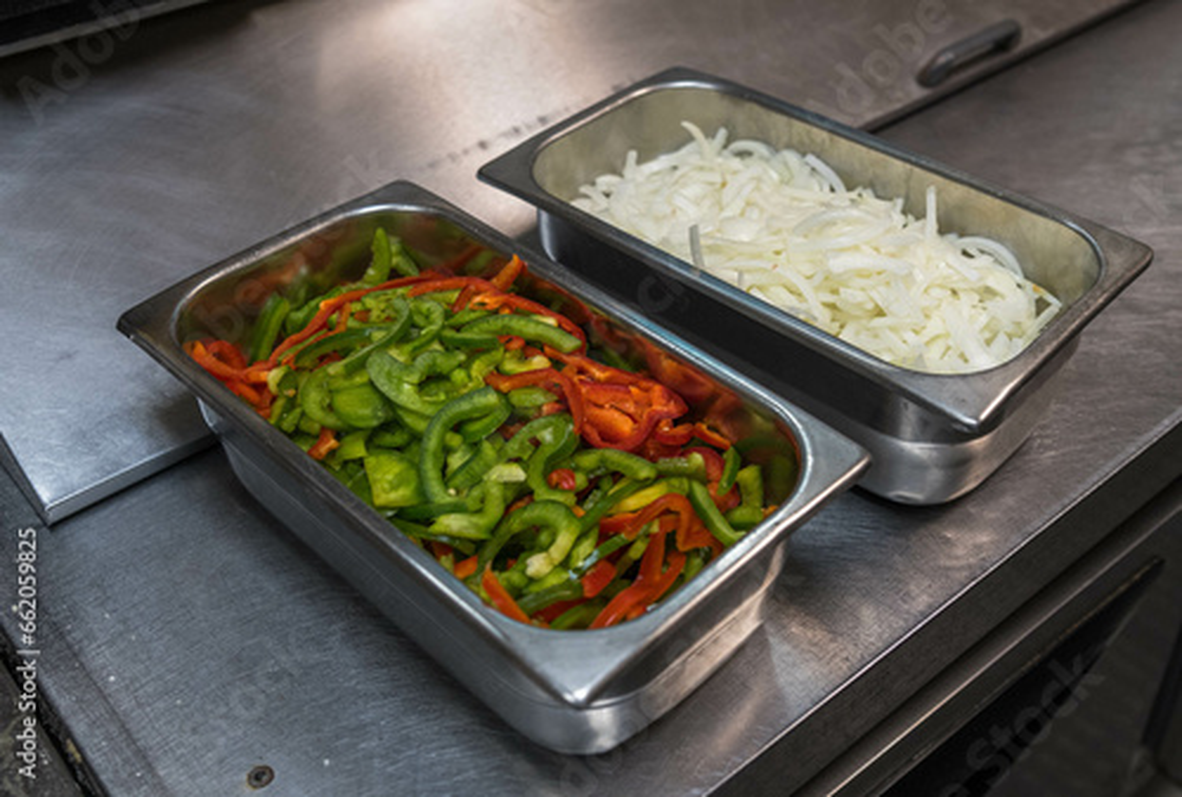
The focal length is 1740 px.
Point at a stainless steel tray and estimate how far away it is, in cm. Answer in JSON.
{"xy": [403, 573], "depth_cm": 73.4}
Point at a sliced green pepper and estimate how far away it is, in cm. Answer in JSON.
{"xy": [523, 329], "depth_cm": 85.1}
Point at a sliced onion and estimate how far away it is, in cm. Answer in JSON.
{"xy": [830, 251], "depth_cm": 92.1}
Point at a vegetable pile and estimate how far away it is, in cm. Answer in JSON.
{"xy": [504, 438], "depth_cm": 82.8}
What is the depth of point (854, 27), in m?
1.206
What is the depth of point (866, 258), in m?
0.909
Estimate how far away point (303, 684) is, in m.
0.800
